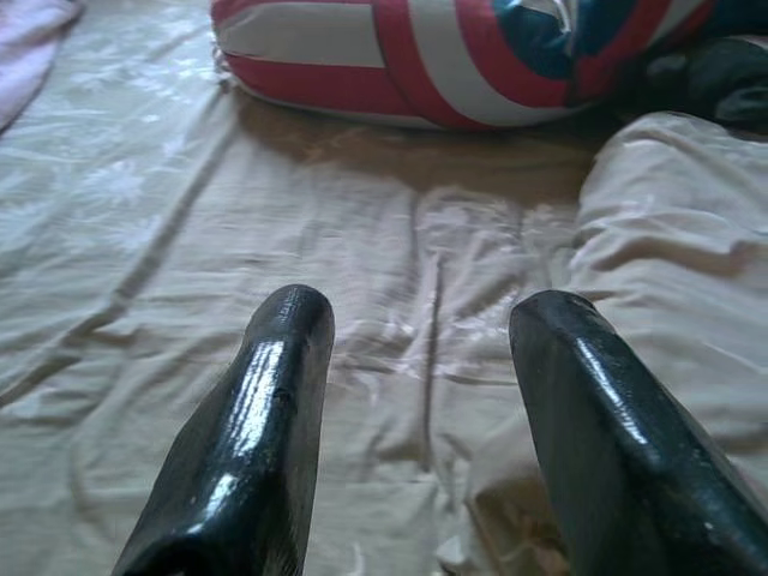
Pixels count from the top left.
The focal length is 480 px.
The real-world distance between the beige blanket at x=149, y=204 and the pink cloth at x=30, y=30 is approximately 17.6 inches.
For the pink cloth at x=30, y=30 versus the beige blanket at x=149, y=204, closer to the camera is the beige blanket.
